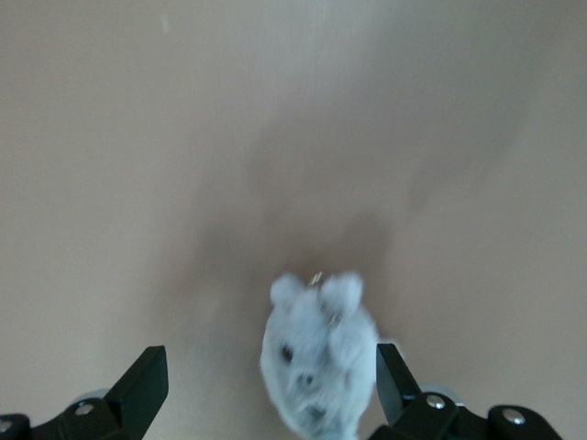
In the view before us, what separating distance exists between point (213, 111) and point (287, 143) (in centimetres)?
5.3

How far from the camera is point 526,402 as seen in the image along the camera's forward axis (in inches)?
10.85

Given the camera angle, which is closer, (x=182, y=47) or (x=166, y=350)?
(x=182, y=47)

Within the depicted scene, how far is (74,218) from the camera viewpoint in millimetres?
249

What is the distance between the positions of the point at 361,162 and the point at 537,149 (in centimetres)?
11.7

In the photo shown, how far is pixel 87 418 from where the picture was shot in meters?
0.099

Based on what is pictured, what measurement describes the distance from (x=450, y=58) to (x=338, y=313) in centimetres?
17.6

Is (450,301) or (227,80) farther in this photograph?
(450,301)

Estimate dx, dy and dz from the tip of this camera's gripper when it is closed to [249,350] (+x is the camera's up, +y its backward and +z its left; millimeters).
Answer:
(-38, -104, 24)

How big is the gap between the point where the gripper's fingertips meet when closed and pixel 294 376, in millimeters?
65

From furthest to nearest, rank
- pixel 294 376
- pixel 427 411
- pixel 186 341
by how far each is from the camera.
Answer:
pixel 186 341
pixel 294 376
pixel 427 411

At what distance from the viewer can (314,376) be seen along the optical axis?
0.703 feet

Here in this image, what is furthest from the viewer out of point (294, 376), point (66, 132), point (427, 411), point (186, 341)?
point (186, 341)

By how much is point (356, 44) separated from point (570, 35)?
132 millimetres

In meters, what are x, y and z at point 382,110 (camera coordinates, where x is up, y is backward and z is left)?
(0.073, -0.231, -0.056)

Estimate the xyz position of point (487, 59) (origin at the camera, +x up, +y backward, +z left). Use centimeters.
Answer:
(10.3, -22.3, -12.2)

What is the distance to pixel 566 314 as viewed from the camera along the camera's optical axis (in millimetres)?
259

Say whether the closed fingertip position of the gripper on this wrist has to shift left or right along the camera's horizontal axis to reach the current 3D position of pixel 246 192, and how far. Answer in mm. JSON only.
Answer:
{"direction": "left", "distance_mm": 23}

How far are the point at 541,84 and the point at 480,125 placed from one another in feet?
0.146

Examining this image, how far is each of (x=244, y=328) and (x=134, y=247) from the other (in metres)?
0.100

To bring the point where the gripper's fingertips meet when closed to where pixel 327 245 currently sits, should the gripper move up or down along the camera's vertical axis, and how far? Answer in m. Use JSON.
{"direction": "up", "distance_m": 0.043}

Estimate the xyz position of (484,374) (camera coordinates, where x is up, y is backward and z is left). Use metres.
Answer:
(-0.118, -0.271, -0.146)

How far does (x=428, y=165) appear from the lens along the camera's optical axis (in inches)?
9.37

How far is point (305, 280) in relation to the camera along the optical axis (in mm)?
256

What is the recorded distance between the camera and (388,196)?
0.243 metres

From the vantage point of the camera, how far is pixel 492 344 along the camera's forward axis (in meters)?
0.265

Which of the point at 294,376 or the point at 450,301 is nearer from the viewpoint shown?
the point at 294,376
